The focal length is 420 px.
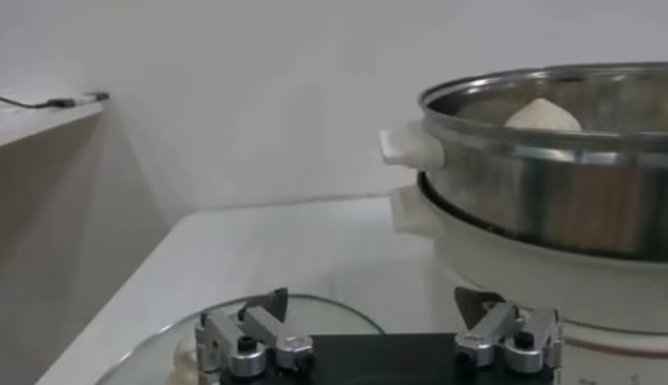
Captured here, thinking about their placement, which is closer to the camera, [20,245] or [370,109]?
[370,109]

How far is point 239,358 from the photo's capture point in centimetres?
15.0

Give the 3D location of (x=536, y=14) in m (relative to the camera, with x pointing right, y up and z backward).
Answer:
(0.301, 0.264, -0.614)

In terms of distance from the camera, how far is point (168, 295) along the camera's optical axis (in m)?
0.520

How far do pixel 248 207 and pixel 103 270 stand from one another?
0.323 metres

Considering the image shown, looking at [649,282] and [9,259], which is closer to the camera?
[649,282]

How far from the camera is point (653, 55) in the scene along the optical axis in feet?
2.061

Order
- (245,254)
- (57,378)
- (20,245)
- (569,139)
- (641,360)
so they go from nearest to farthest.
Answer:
(569,139) < (641,360) < (57,378) < (245,254) < (20,245)

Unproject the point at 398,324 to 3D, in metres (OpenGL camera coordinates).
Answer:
(0.065, -0.134, -0.420)

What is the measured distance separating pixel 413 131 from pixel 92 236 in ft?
2.272

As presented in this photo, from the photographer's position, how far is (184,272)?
56.8 centimetres

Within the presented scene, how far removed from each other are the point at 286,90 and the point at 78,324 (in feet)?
2.134

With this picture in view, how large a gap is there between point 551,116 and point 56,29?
27.86 inches

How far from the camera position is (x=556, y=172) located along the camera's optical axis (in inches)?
9.25

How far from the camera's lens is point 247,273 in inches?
21.49

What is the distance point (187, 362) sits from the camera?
327 mm

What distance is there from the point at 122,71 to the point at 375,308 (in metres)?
0.542

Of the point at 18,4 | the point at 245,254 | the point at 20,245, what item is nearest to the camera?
the point at 245,254

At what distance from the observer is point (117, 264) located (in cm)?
80.7

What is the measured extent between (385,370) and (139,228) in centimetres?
73.2

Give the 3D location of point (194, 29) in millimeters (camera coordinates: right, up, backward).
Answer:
(-211, 247, -647)

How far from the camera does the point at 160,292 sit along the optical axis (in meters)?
0.528
